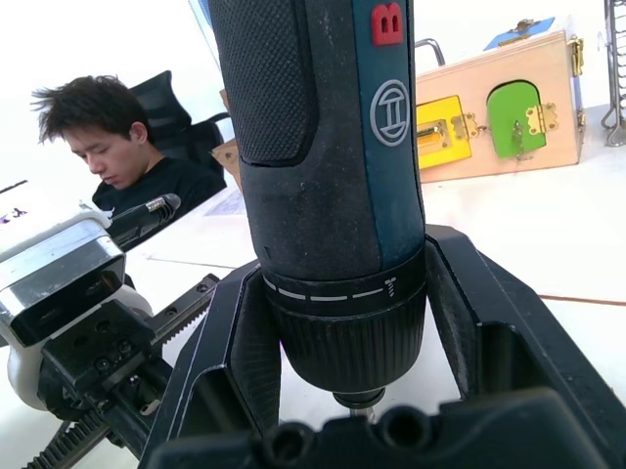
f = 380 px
1. what is distance of point (176, 392) to the camera
In inches, please. Roughly is fine. Number only.
2
2. Does point (278, 363) lie beyond 5 inches of the camera?
no
3. Could you work out the distance between point (278, 363) and point (82, 429), in inches? Roughly is fine. Number only.
5
